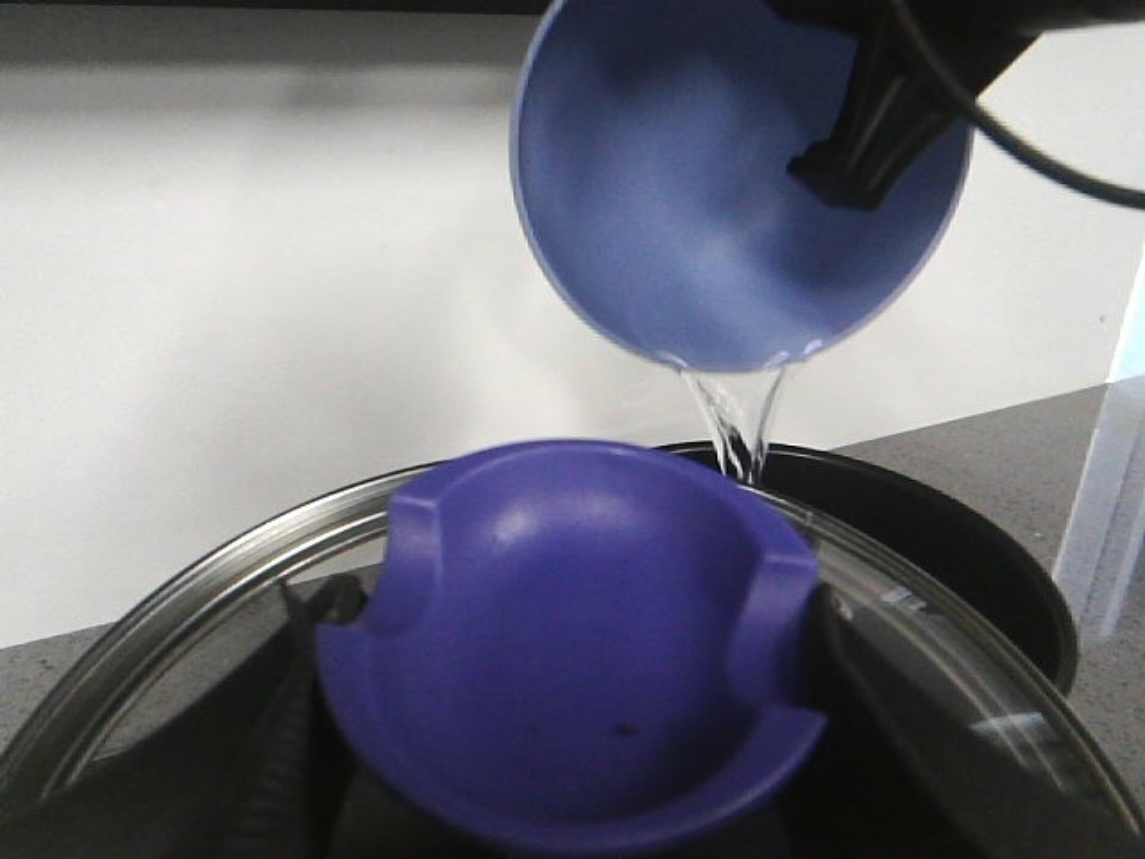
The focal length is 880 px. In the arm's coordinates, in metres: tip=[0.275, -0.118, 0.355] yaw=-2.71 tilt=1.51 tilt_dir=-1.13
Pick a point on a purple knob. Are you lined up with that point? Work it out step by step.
Purple knob: at (573, 646)
Going straight down, the gripper lands at: (570, 644)
Error right in the image ≈ 0.001 m
Error up in the image ≈ -0.005 m
Image right, in the arm's axes = (cos(yaw), sin(yaw)) = (cos(-2.71), sin(-2.71)) = (-0.908, -0.418)
Image up, in the arm's axes = (-sin(yaw), cos(yaw)) = (0.418, -0.908)
Move = error right × image right + error up × image up = 0.001 × (-0.908, -0.418) + (-0.005) × (0.418, -0.908) = (-0.003, 0.004) m
Target = tip + move = (0.275, -0.118) + (-0.003, 0.004) = (0.272, -0.114) m
Length of the move = √((-0.003)² + 0.004²) = 0.005 m
Lined up (within 0.02 m)? 0.005 < 0.02, so yes
